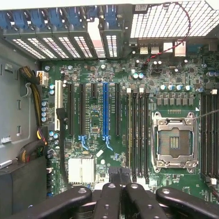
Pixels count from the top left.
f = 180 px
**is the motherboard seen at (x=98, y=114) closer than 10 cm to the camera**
nope

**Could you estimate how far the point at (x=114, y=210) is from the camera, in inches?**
about 3.2 in

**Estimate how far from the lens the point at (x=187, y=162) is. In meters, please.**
about 0.297 m

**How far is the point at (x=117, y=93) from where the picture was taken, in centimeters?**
about 30.7 cm

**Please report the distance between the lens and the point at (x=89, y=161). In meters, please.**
about 0.306 m

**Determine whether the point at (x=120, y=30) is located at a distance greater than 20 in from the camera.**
nope

